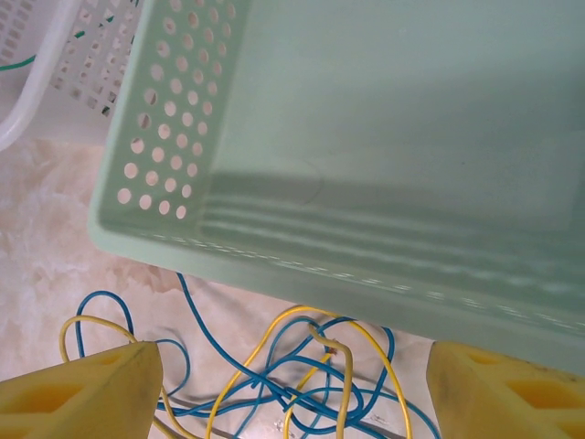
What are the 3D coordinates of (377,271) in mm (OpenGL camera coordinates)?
(48, -27, -204)

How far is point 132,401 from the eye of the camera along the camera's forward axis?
0.08 metres

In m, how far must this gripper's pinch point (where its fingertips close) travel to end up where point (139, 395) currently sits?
0.04

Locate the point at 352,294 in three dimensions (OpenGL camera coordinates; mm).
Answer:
(21, -26, -128)

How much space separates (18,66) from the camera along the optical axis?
359mm

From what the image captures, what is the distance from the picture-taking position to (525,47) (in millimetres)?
194

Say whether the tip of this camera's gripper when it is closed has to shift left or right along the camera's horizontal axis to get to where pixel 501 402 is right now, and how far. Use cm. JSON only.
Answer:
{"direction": "right", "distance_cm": 3.6}

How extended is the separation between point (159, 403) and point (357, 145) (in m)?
0.21

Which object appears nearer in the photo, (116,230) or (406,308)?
(406,308)

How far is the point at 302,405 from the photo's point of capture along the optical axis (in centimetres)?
20.4

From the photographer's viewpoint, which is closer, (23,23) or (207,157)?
(207,157)

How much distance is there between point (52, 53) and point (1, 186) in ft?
0.82

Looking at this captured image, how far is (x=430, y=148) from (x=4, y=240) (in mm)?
388

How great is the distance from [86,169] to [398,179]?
268mm

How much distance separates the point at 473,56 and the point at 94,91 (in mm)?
229

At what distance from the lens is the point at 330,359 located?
20.8 centimetres

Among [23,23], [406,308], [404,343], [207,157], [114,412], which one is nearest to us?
[114,412]

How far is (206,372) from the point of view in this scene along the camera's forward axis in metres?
0.24

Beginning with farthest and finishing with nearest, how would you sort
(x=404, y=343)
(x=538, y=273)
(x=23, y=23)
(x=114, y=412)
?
(x=23, y=23) → (x=404, y=343) → (x=538, y=273) → (x=114, y=412)

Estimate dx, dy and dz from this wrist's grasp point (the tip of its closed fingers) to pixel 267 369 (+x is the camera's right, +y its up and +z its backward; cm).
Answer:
(-1.6, -5.1, -11.7)

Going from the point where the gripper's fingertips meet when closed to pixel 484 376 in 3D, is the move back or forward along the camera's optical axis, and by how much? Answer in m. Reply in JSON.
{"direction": "back", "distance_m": 0.023}

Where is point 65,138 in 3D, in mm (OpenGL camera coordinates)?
(-145, 54, -228)

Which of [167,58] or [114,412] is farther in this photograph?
[167,58]

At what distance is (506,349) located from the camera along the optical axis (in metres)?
0.11

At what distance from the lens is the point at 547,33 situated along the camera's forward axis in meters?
0.19

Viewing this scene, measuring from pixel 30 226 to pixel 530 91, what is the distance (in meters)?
0.41

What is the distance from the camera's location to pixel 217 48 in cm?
24.5
